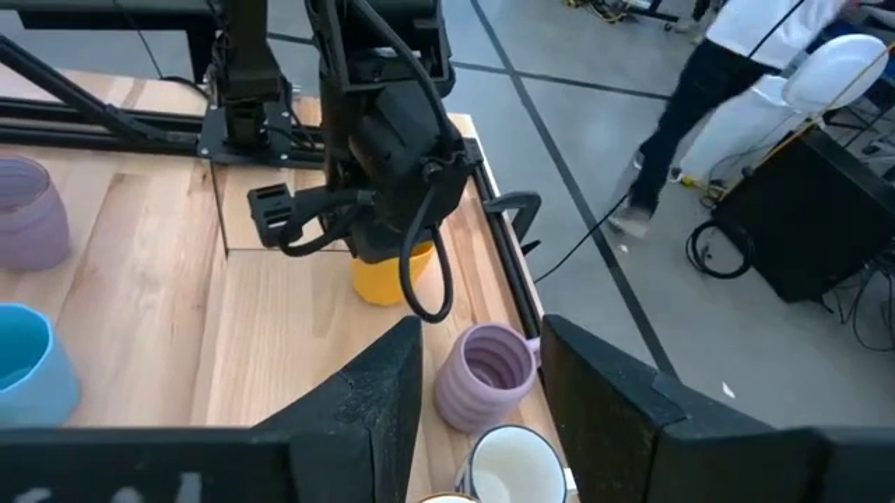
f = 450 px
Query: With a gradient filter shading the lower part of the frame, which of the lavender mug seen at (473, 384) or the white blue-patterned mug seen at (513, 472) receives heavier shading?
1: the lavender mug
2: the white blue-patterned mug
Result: 2
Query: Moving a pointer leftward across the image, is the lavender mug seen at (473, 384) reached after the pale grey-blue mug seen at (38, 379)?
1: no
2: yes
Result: 1
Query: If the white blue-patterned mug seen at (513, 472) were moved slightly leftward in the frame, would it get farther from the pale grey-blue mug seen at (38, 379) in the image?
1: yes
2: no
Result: 2
